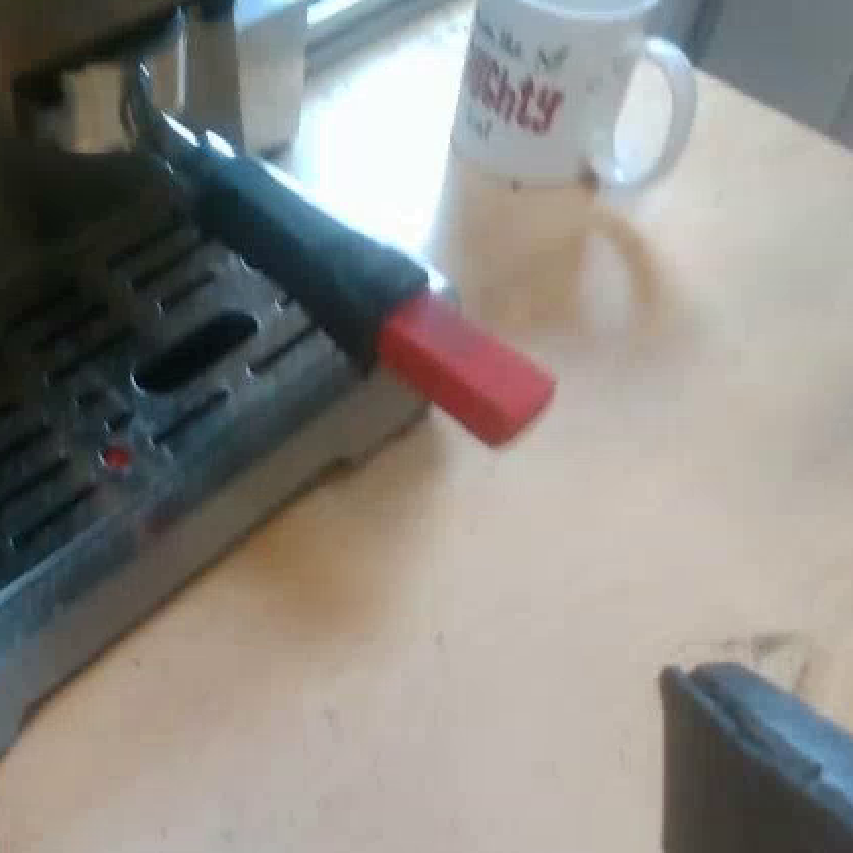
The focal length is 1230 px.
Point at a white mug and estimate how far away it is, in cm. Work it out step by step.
Pixel: (558, 37)
Opposite edges: (465, 74), (693, 74)
Size in pixels = 693 - 465 = 228 px
Actual size ≈ 10.6 cm
Distance from the camera = focal length × actual size / size in pixels = 1230 × 10.6 / 228 = 57.2 cm
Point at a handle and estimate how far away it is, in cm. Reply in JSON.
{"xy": [611, 169], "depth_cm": 60.8}
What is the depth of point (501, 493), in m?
0.495
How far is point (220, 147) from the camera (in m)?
0.364
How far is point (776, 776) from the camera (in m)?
0.095
